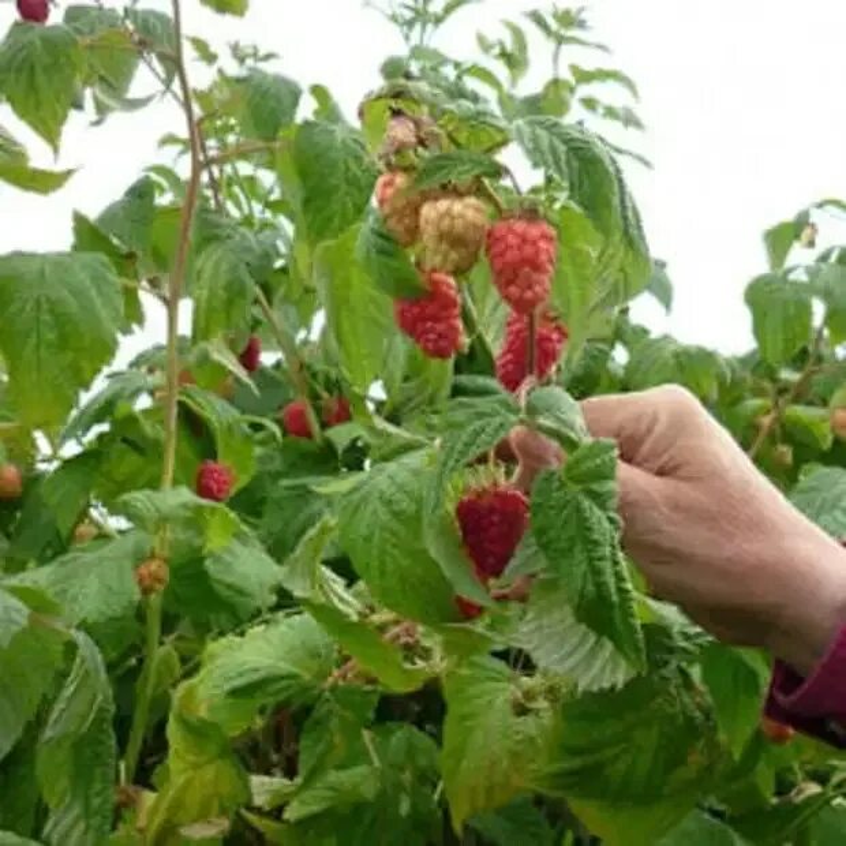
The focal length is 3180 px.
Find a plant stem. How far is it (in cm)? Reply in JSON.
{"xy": [789, 395], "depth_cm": 140.2}
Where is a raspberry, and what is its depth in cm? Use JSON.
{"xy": [523, 261], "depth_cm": 88.9}
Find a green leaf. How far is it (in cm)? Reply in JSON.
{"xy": [588, 543], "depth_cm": 87.6}
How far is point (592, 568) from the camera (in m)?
0.875
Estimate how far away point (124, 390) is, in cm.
120.7
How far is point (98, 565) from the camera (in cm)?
113.6
